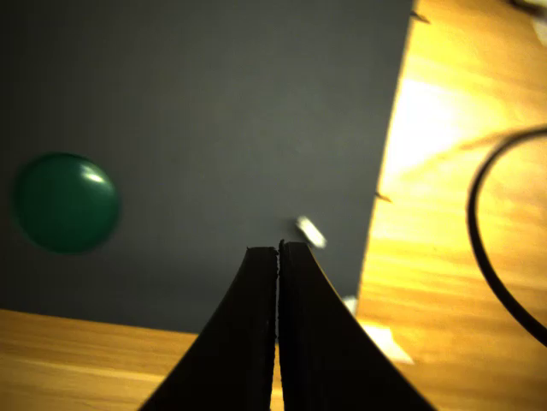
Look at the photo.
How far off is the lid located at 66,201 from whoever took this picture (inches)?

13.5 in.

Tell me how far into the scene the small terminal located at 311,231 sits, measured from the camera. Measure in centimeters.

36.1 cm.

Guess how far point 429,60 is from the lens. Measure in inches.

14.7 in.

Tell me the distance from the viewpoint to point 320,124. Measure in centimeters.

36.7 cm.

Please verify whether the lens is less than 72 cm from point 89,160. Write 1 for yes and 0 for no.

1

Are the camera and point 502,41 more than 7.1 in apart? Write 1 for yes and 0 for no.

1

